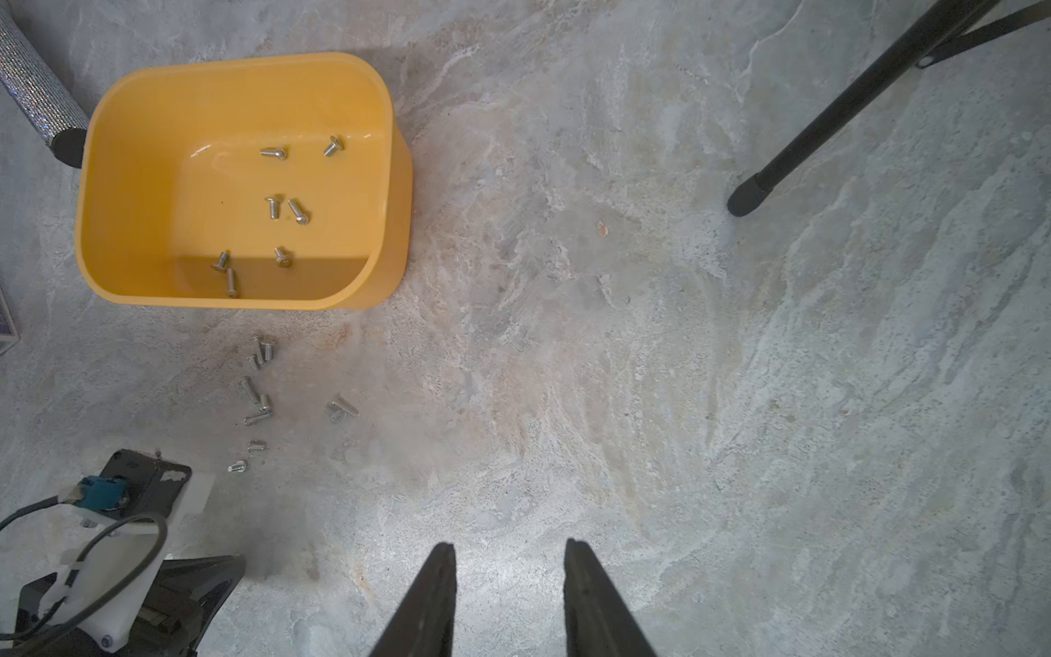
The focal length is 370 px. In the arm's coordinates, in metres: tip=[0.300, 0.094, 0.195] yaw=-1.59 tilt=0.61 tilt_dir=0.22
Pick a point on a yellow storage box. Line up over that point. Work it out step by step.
Yellow storage box: at (239, 68)
Where the gripper would land: (551, 452)
Error right in the image ≈ -0.215 m
Error up in the image ≈ 0.254 m
Image right, in the arm's axes = (cos(yaw), sin(yaw)) = (cos(-1.59), sin(-1.59)) = (-0.019, -1.000)
Image up, in the arm's axes = (-sin(yaw), cos(yaw)) = (1.000, -0.019)
Move = error right · image right + error up · image up = -0.215 · (-0.019, -1.000) + 0.254 · (1.000, -0.019) = (0.258, 0.210) m
New position = tip + move = (0.300, 0.094) + (0.258, 0.210) = (0.558, 0.304) m
Distance to move = √(0.258² + 0.210²) = 0.333 m
Lined up before the move (within 0.02 m)? 0.333 ≥ 0.02, so no
